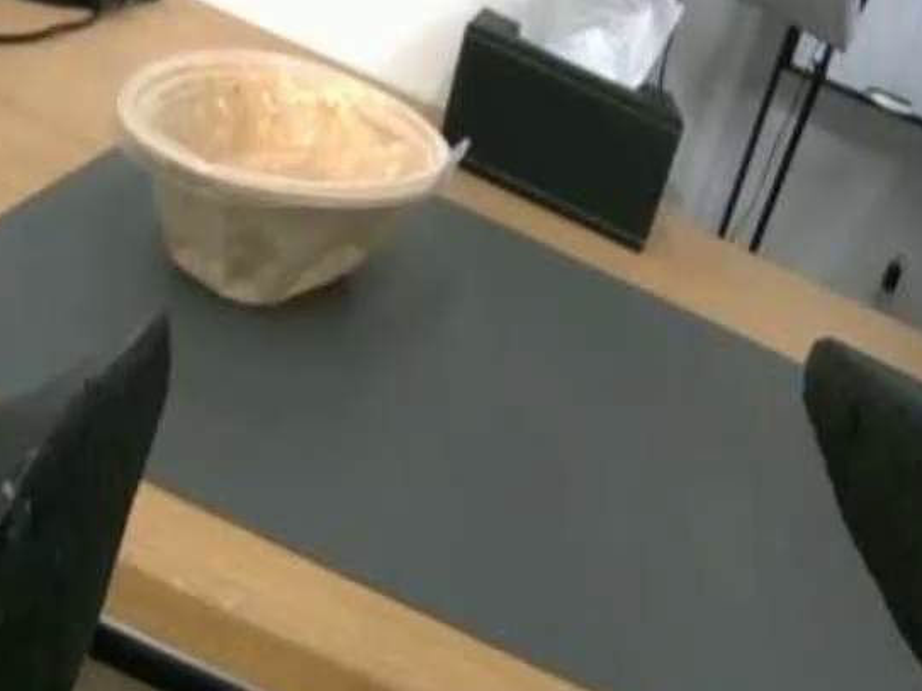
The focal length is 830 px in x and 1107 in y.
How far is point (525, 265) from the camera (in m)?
0.609
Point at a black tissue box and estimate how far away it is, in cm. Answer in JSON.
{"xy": [584, 146], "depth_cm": 71.3}
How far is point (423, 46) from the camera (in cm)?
87.0
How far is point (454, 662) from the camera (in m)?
0.301
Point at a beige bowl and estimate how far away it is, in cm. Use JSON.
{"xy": [250, 214], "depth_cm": 38.6}
